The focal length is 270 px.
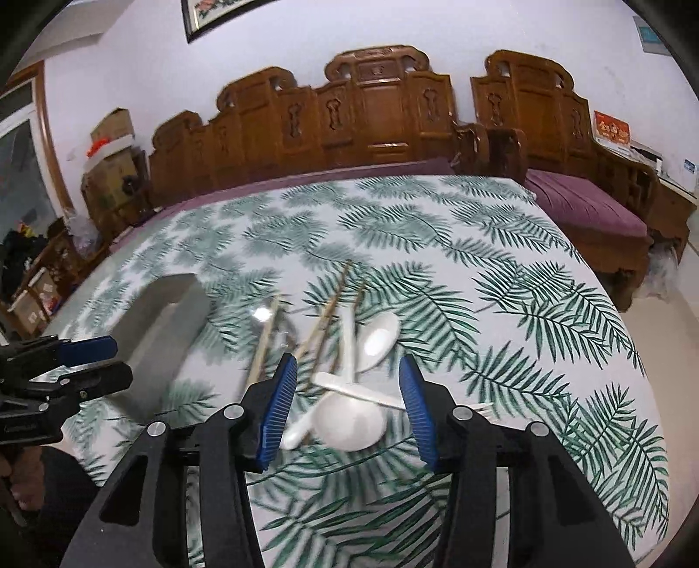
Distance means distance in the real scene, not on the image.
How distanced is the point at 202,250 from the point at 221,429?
1.785ft

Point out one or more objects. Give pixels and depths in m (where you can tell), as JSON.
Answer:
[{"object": "tray", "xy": [166, 319]}, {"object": "white spoon", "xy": [350, 422], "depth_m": 0.191}]

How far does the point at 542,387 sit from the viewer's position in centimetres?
18.4

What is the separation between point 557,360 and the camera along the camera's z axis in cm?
19.9

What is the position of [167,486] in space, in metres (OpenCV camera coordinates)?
(-0.048, 0.051, 0.046)

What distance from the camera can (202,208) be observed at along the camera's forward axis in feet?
2.627

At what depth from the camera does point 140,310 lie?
0.321 meters

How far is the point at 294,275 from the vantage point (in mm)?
375

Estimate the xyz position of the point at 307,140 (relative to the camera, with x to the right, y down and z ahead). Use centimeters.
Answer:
(-21.0, -80.6, 123.2)

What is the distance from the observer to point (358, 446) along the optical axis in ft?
0.533

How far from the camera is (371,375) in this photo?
23.5 cm

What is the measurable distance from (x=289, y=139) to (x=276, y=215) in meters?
0.955

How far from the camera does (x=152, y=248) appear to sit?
0.626 m

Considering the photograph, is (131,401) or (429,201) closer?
(131,401)

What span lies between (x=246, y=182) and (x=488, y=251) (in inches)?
57.51

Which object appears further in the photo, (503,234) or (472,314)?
(503,234)

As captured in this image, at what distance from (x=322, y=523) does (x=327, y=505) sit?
16mm

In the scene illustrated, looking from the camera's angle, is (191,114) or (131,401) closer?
(131,401)
